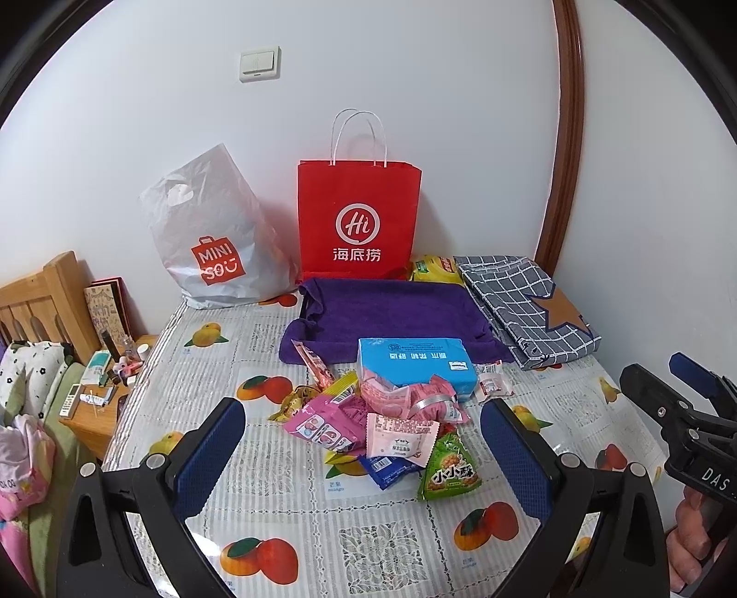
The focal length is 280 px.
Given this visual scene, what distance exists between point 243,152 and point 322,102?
20.2cm

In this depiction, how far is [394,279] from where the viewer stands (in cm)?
59.6

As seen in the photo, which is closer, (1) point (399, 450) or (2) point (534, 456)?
(2) point (534, 456)

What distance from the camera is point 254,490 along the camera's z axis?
0.255 metres

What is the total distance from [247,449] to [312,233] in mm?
399

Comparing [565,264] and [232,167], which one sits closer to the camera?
[232,167]

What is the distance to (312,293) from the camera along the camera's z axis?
54.1 cm

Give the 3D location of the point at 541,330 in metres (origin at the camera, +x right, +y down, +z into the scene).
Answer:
(0.364, 0.021, 0.501)

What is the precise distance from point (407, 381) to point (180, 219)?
0.449 m

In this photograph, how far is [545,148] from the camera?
0.559 m

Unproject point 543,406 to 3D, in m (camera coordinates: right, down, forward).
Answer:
(0.286, 0.138, 0.370)

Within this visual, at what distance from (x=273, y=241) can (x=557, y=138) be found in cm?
81.3

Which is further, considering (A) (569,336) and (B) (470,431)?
(A) (569,336)

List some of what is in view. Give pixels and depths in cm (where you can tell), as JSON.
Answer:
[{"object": "fruit-print tabletop", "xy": [286, 515], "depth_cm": 23.7}, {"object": "white wall", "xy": [415, 69]}, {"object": "blue tissue pack", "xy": [415, 364], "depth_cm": 35.9}, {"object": "red paper bag", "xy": [358, 221], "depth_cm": 51.8}]

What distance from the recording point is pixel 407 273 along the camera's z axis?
0.601 metres

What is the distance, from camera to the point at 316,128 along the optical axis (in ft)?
1.640

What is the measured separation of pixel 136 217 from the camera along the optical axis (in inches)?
20.39

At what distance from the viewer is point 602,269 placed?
0.530 metres
